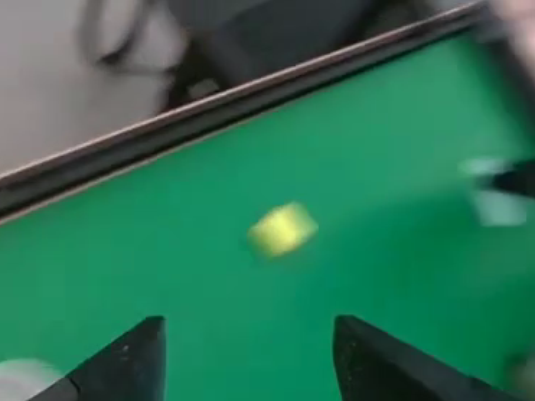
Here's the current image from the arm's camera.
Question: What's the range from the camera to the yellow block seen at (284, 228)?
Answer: About 38 cm from the camera.

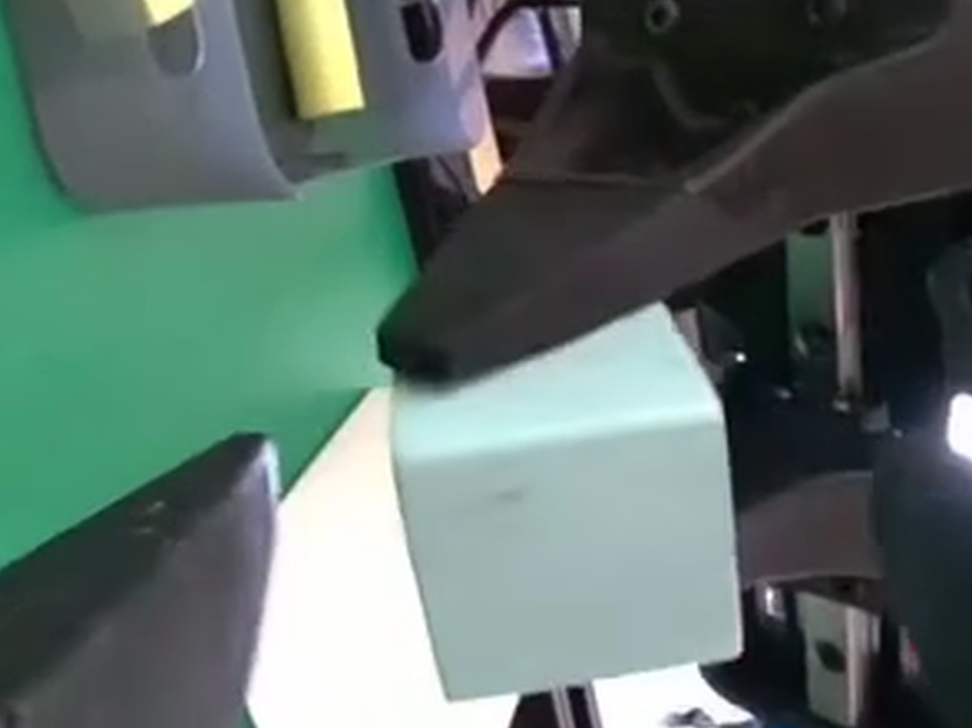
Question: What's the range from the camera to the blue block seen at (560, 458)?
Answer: About 11 cm from the camera.

